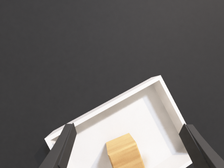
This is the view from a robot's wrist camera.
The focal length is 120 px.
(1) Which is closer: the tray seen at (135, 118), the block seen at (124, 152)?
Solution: block
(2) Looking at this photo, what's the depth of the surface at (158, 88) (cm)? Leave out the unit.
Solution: 14.2
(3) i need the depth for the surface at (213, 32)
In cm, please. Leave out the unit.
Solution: 16.9
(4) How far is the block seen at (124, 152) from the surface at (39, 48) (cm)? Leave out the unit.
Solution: 14.6
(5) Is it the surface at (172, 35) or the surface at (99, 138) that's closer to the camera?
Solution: surface at (99, 138)
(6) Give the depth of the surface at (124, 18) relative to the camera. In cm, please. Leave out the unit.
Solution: 15.4
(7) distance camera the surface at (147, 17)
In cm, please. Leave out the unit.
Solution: 15.8
